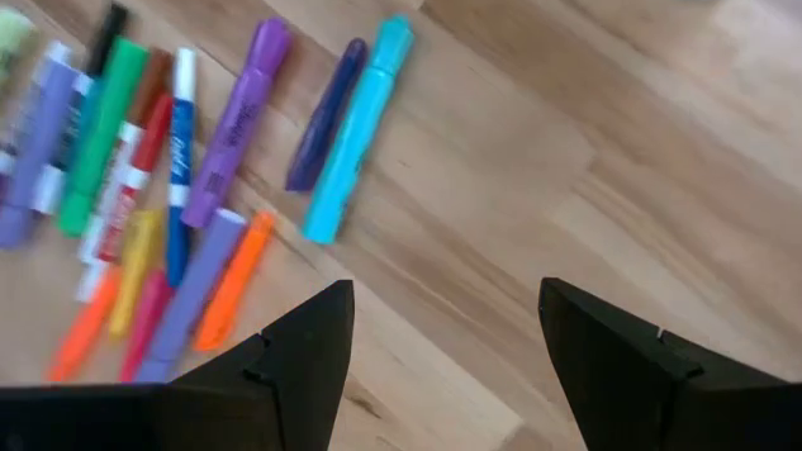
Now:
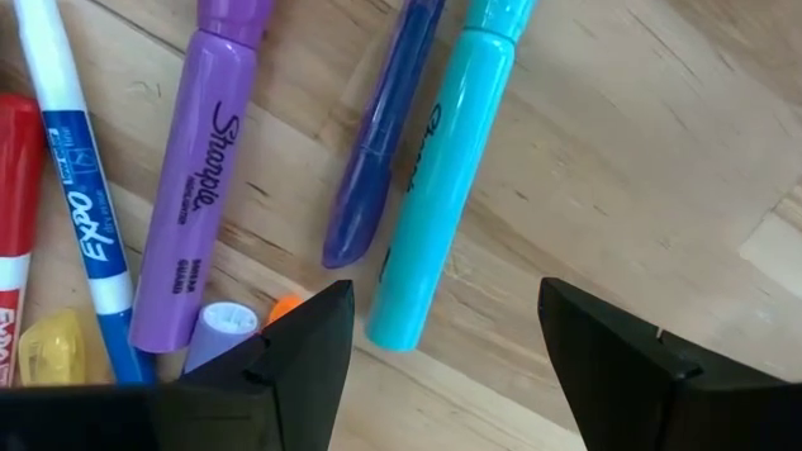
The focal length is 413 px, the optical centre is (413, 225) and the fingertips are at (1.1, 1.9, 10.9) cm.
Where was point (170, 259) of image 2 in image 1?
[209, 172]
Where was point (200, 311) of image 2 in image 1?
[218, 207]
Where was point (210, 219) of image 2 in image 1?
[234, 155]
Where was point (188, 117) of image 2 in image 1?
[233, 104]
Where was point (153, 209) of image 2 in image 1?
[209, 147]
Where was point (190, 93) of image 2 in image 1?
[236, 92]
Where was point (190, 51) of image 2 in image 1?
[241, 74]
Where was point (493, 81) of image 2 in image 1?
[377, 94]
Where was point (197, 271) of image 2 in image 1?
[221, 183]
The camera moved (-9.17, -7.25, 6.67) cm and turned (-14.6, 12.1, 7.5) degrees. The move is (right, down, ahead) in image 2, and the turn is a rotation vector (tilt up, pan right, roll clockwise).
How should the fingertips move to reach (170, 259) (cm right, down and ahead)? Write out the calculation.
Same point in image 1: (209, 172)
Lens distortion: small
Corrected for the turn = (209, 172) rotated by (14.6, -12.1, -7.5) degrees = (52, 82)
Parallax in y = 82 - 259 = -177 px
Pixels from centre = 82 - 225 = -143 px
Depth = (focal length * move down - pixels from centre * move ahead) / parallax = (413 * (-7.25) - (-143) * 6.67) / (-177) = (-2994.25 - (-953.81)) / (-177) = -2040.44 / (-177) = 11.5 cm
Right of the camera = (x - centre x) * depth / focal length = (170 - 413) * 11.5 / 413 = -6.8 cm
Down from the camera = (y - centre y) * depth / focal length = (259 - 225) * 11.5 / 413 = 0.9 cm
Offset = (right, down, depth) - fingertips = (-6.8, 0.9, 11.5) - (1.1, 1.9, 10.9) = (-7.9, -1.0, 0.6) cm
Between the fingers? no
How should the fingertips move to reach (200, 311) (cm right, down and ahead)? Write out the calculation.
Same point in image 1: (218, 207)
Lens distortion: small
Corrected for the turn = (218, 207) rotated by (14.6, -12.1, -7.5) degrees = (78, 125)
Parallax in y = 125 - 311 = -186 px
Pixels from centre = 125 - 225 = -100 px
Depth = (focal length * move down - pixels from centre * move ahead) / parallax = (413 * (-7.25) - (-100) * 6.67) / (-186) = (-2994.25 - (-667)) / (-186) = -2327.25 / (-186) = 12.5 cm
Right of the camera = (x - centre x) * depth / focal length = (200 - 413) * 12.5 / 413 = -6.4 cm
Down from the camera = (y - centre y) * depth / focal length = (311 - 225) * 12.5 / 413 = 2.6 cm
Offset = (right, down, depth) - fingertips = (-6.4, 2.6, 12.5) - (1.1, 1.9, 10.9) = (-7.5, 0.7, 1.6) cm
Between the fingers? no
